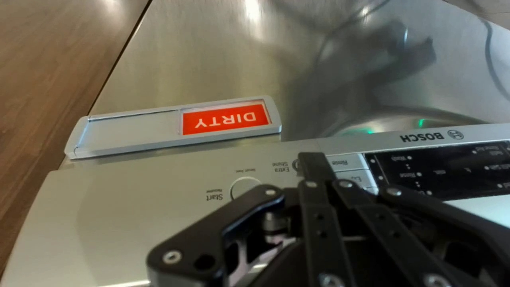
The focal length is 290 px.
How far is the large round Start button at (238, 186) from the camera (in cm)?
19.7
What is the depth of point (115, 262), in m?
0.171
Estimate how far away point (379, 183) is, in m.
0.201
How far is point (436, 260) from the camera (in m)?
0.076
